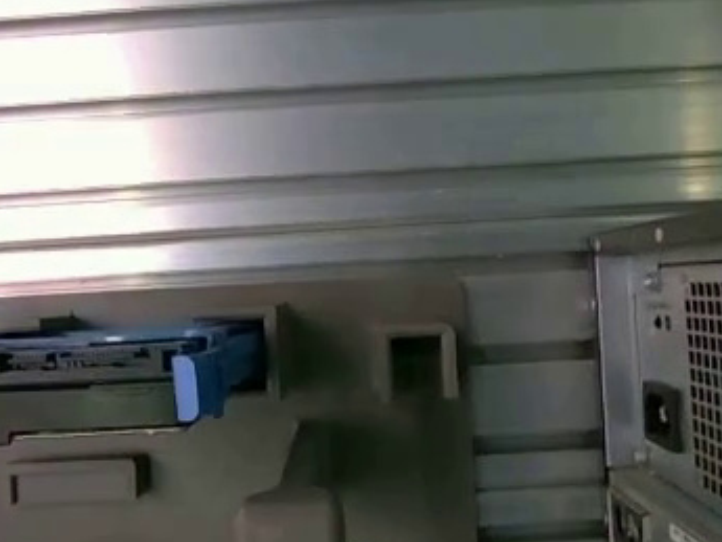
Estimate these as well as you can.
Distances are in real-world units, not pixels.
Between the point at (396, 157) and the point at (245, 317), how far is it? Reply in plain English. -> Looks like 102 mm.
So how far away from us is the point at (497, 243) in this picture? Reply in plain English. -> The camera is 370 mm from the point at (497, 243).
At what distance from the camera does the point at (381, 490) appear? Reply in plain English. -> The point at (381, 490) sits about 361 mm away.
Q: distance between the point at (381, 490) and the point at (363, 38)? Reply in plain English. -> That's roughly 200 mm.
